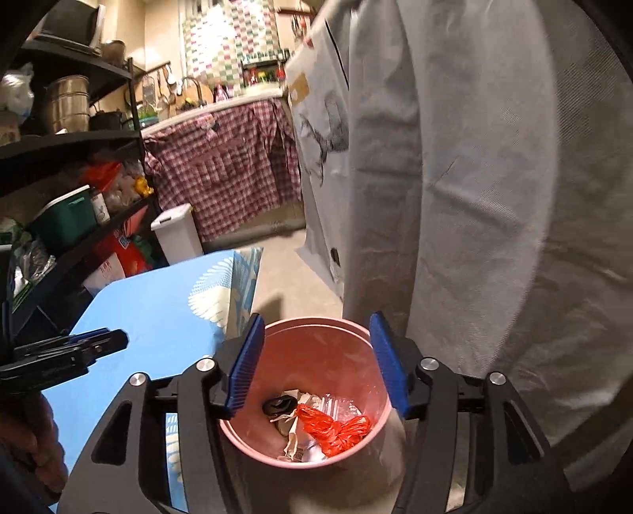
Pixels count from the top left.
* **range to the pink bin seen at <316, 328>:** 39.6 cm
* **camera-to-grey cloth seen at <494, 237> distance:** 15.2 cm
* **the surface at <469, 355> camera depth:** 18.8 cm
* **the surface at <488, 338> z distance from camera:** 15.7 cm
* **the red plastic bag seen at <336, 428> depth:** 36.4 cm
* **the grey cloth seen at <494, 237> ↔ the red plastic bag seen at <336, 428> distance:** 40.1 cm
